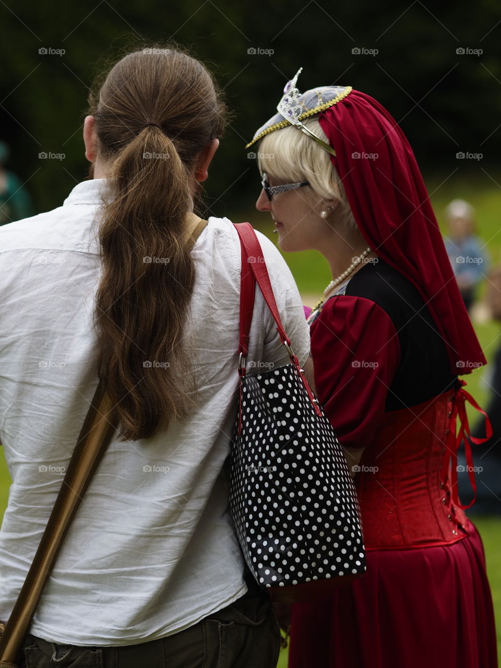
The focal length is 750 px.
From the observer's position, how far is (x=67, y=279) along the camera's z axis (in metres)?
1.41

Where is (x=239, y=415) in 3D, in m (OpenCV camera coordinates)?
(-0.02, 0.16, 1.50)

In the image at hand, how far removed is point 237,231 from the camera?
4.98 ft

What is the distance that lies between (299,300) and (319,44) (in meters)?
17.4

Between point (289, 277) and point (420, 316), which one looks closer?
point (289, 277)

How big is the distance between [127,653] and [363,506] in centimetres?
82

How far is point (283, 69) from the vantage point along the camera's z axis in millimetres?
17531

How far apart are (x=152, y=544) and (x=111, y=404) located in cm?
28

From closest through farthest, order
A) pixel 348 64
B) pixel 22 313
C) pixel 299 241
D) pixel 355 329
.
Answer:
pixel 22 313, pixel 355 329, pixel 299 241, pixel 348 64

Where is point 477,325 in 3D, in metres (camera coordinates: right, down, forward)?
(3.42, -0.13, 11.34)

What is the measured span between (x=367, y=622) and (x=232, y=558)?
0.63 metres

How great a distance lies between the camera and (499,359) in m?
5.09

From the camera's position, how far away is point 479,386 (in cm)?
799

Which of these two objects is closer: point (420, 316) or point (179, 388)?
point (179, 388)

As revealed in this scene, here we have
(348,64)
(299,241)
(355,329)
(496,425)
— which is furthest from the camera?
(348,64)

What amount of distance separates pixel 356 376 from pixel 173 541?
0.66m

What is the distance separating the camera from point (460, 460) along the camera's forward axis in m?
4.95

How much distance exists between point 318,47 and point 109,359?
694 inches

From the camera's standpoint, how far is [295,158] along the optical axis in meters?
2.13

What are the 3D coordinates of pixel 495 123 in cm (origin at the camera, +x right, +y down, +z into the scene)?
(594, -510, 1830)

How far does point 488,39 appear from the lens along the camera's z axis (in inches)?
727

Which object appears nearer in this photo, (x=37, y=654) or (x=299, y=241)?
(x=37, y=654)

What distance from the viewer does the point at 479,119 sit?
60.5 ft
